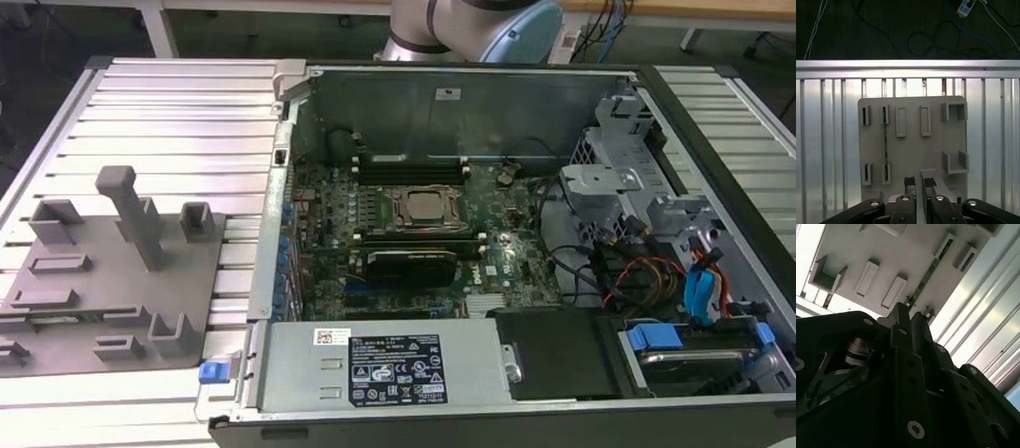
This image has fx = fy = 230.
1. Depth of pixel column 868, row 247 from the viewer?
0.317 m
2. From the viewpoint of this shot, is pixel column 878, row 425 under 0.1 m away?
Yes
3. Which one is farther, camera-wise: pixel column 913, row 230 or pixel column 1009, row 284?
Pixel column 1009, row 284
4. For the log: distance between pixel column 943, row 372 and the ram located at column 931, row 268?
0.248 m
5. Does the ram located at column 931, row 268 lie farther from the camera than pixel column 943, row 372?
Yes
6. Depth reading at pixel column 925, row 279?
0.329 m
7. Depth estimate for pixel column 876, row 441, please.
0.063 m
